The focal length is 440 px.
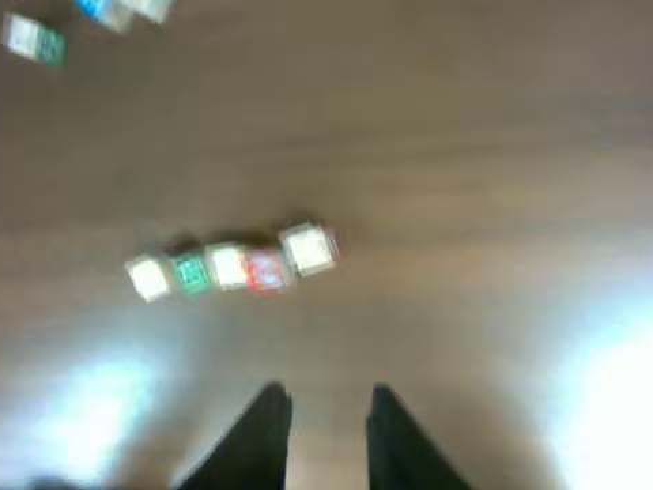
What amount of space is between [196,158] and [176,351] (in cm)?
19.5

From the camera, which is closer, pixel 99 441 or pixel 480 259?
pixel 480 259

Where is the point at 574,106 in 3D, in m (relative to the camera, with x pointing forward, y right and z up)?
(0.332, 0.188, 0.105)

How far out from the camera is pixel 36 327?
0.488 meters

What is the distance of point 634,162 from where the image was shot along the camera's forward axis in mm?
328

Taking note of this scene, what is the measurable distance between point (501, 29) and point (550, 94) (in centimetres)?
6.3

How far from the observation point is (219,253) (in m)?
0.387

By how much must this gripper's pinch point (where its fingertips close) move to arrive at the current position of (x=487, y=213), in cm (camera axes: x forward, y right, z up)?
(26.3, 13.1, 6.0)

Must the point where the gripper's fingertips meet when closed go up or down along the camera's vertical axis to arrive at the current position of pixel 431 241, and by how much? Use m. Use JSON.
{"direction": "up", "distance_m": 0.037}

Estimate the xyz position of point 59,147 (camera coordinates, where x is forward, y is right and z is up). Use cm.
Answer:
(44.9, -27.4, 10.0)

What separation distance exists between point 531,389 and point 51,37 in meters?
0.537

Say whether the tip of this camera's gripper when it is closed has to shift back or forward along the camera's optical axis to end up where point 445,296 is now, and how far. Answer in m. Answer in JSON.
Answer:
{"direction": "forward", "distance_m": 0.280}

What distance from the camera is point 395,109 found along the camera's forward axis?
1.196 ft

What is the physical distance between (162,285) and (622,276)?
1.294 ft

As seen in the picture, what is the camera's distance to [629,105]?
1.062ft

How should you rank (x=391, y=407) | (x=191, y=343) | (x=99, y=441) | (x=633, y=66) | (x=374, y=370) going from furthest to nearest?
(x=99, y=441) > (x=191, y=343) > (x=374, y=370) > (x=633, y=66) > (x=391, y=407)

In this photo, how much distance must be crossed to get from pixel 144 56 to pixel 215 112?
9.0 cm

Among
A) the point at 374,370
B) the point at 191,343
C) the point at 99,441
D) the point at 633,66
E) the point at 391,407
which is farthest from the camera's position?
the point at 99,441

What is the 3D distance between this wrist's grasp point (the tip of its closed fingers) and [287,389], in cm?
34.6

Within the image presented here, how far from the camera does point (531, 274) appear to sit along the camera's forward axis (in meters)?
0.356

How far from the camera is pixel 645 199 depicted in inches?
12.95

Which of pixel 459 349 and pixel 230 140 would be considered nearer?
pixel 459 349

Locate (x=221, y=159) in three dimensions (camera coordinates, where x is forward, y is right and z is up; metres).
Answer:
(0.408, -0.098, 0.079)

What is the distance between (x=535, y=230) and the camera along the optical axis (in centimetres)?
35.1

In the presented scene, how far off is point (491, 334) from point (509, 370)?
0.034 metres

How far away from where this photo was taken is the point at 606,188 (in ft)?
1.097

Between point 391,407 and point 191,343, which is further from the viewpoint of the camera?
point 191,343
